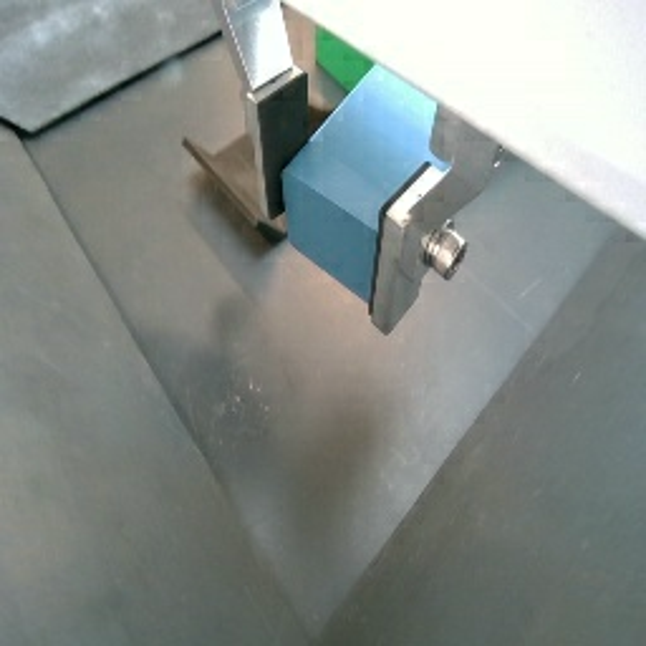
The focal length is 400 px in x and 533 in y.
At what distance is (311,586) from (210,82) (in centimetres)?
45.1

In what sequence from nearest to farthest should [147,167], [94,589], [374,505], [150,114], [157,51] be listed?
[94,589], [374,505], [147,167], [150,114], [157,51]

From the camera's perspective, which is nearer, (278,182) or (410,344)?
(278,182)

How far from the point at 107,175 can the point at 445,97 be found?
440mm

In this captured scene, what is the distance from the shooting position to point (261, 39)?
12.4cm

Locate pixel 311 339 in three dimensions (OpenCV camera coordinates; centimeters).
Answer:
(-0.3, 1.0, 32.6)

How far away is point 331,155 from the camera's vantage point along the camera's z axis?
14.6 cm

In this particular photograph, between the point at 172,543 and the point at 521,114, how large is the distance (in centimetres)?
22.4

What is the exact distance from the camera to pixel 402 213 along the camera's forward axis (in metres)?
0.107

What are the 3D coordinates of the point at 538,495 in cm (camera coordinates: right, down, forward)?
(11.7, 6.8, 20.6)

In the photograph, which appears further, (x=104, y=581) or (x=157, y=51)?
(x=157, y=51)

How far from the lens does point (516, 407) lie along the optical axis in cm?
26.9

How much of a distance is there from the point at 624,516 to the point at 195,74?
535 millimetres

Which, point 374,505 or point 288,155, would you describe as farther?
point 374,505

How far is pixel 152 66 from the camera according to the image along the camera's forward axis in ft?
1.652

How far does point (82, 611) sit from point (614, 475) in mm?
252

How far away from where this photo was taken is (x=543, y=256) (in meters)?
0.359

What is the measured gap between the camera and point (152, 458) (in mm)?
248

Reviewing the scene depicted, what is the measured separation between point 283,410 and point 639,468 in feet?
0.693

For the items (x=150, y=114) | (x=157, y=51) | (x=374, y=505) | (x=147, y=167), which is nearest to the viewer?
(x=374, y=505)

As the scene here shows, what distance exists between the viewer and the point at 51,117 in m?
0.454

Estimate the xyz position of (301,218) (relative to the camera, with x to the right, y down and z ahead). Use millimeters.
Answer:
(-5, -30, 148)

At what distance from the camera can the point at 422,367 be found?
312 millimetres
